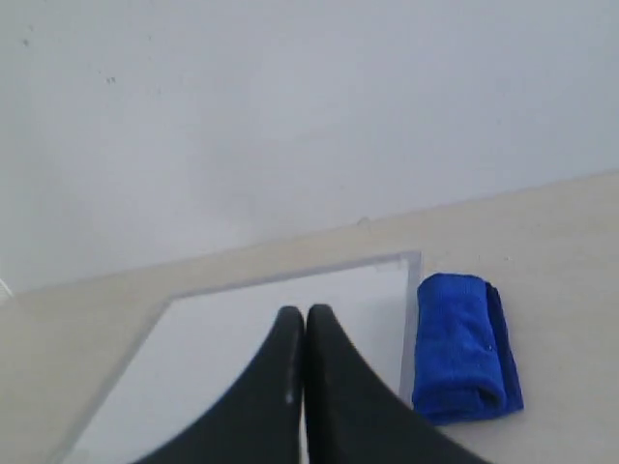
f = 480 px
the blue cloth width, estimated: 8.1 cm
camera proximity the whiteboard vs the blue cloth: the blue cloth
